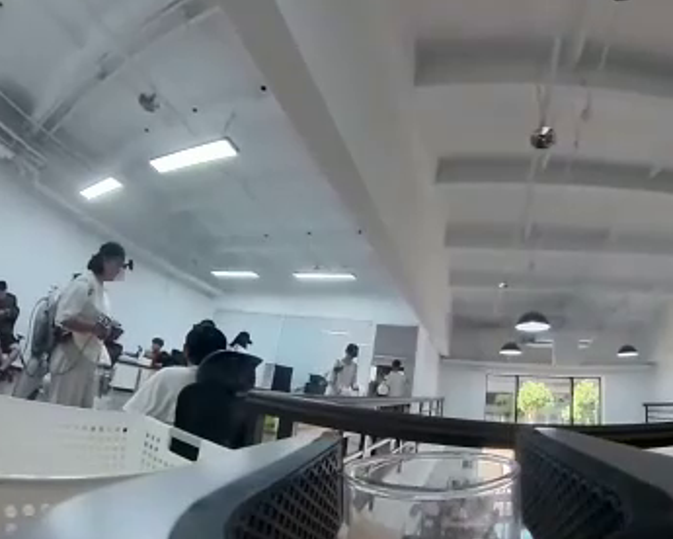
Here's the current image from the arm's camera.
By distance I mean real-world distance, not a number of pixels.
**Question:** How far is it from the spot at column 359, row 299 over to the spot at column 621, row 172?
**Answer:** Approximately 507.9 centimetres

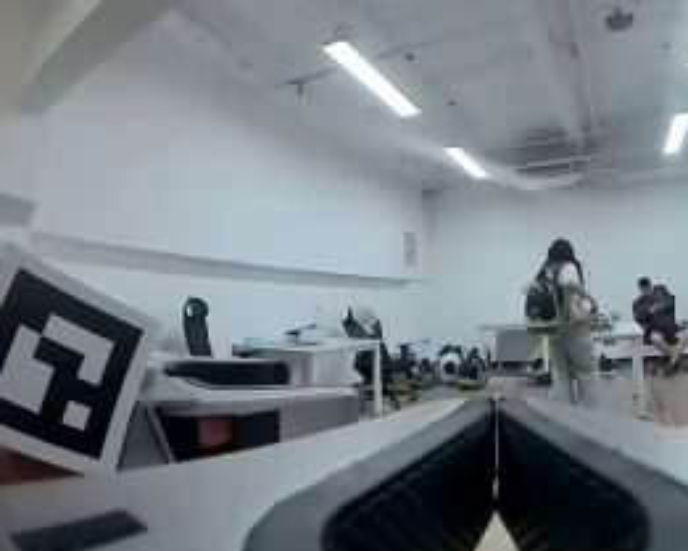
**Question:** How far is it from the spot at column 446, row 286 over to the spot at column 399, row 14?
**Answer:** Approximately 413.2 centimetres

